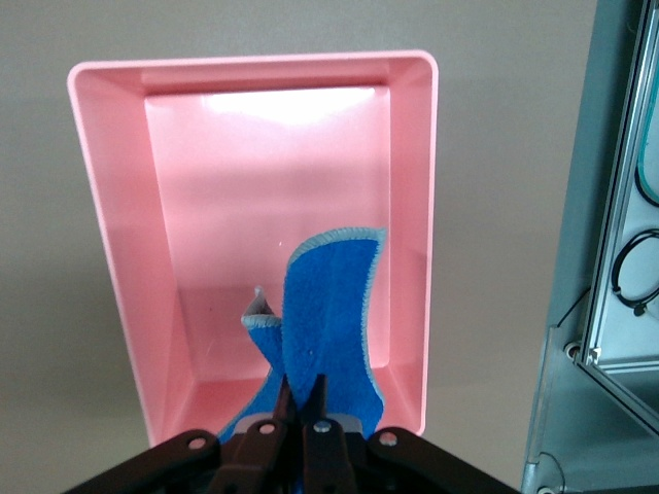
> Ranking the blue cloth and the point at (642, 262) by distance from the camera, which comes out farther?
The point at (642, 262).
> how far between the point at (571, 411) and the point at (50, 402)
155.0 cm.
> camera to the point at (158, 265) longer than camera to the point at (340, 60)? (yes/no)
Yes.
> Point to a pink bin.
(113, 206)
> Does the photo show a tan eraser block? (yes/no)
No.
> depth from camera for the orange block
No orange block in view.
